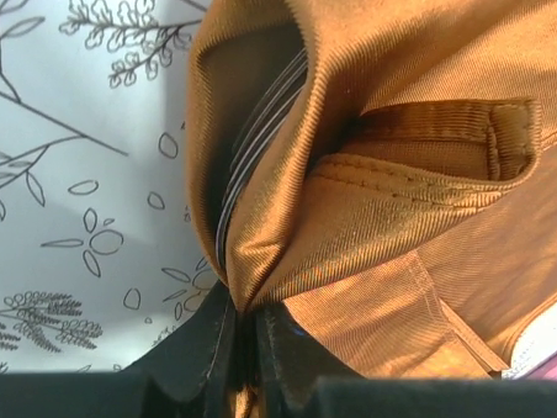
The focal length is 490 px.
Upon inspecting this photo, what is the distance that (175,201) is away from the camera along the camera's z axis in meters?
0.119

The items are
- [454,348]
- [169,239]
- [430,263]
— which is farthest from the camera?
[454,348]

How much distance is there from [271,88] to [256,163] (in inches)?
0.67

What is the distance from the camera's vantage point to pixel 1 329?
117mm

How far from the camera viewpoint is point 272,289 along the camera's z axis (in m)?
0.117

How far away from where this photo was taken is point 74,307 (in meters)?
0.124

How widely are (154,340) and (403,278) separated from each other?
0.107 meters

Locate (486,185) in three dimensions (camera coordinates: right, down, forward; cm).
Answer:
(4.3, -0.5, 10.3)

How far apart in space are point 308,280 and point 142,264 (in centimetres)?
4.5

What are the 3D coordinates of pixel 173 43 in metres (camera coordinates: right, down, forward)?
(-0.021, -0.032, 0.095)

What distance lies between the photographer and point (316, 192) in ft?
0.391

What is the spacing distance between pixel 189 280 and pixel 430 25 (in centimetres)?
9.0

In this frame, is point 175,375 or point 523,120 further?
point 523,120

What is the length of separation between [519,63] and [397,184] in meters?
0.068

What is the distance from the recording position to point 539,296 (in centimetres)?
30.3

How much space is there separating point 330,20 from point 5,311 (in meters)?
0.100

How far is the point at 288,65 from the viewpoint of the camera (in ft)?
0.354

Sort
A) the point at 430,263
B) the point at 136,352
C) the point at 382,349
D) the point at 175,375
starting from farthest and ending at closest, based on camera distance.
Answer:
the point at 382,349 → the point at 430,263 → the point at 136,352 → the point at 175,375

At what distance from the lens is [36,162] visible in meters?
0.095

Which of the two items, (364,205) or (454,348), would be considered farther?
(454,348)

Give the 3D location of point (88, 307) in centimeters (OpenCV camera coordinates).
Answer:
(-5.2, 2.7, 12.7)

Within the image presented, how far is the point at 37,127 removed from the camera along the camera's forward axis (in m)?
0.091

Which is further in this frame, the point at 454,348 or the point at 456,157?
the point at 454,348
